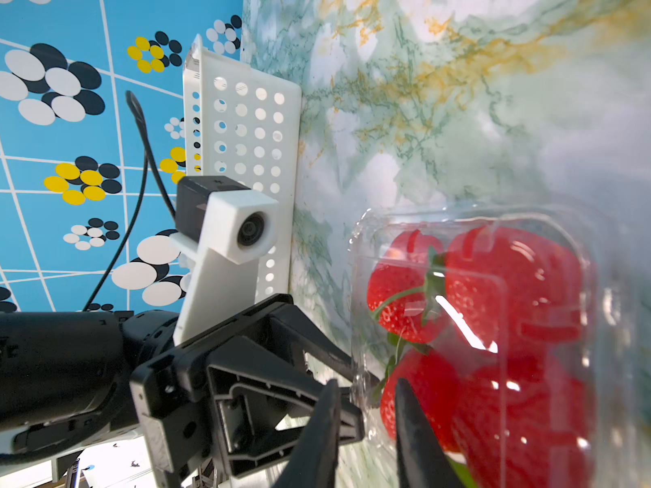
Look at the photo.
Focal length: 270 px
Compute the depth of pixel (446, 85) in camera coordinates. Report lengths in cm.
Roughly 11.9 centimetres
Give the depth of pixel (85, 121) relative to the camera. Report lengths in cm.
Roughly 48.2 centimetres
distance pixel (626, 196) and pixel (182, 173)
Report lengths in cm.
Roughly 63.3 centimetres
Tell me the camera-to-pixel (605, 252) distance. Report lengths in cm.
Roughly 7.2 centimetres
